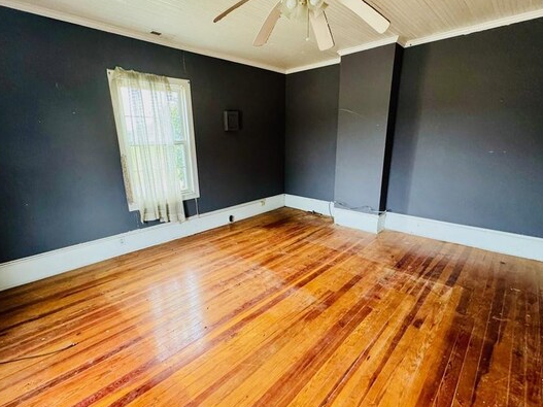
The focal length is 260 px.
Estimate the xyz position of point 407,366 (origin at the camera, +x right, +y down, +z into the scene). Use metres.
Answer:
(0.89, 1.06, 1.73)

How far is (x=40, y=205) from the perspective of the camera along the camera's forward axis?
2767 mm

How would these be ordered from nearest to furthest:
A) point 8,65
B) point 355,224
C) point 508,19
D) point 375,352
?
point 375,352, point 8,65, point 508,19, point 355,224

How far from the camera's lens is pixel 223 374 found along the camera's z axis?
168 cm

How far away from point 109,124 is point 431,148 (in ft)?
13.8

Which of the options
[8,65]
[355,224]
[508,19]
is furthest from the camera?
[355,224]

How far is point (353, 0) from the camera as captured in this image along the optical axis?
1.73m

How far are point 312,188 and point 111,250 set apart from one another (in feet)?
11.5

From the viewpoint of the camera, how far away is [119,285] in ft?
8.84

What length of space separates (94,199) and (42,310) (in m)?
1.28

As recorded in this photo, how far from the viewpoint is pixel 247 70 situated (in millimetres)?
4515

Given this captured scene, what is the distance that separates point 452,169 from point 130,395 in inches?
166

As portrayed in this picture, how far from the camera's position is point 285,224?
458 centimetres

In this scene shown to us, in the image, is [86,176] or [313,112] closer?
[86,176]

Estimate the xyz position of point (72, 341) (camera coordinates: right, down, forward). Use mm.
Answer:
(-1500, 1042, 1971)

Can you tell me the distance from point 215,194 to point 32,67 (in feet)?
8.45

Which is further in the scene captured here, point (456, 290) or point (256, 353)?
point (456, 290)

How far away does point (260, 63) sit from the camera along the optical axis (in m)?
4.61

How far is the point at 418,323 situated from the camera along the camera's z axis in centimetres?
213

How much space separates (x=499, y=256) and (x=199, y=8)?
442 centimetres

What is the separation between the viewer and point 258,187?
506 centimetres

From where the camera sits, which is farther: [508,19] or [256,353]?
[508,19]

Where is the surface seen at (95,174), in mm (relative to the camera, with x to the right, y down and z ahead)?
(-2070, -338, 3092)
